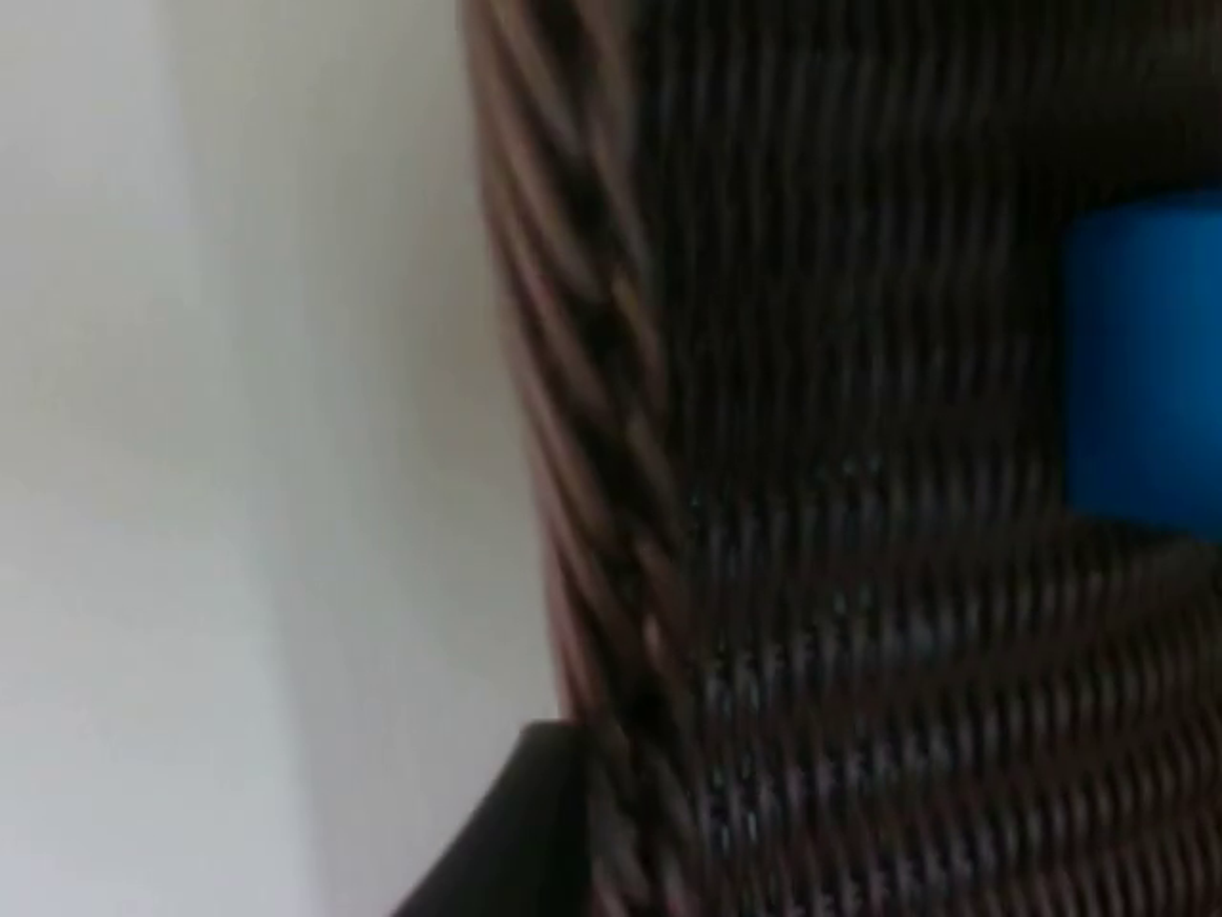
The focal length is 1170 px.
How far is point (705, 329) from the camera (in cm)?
18.0
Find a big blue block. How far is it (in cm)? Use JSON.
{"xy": [1144, 365], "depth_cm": 18.8}
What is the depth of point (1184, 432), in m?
0.18
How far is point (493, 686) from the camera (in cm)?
18.8
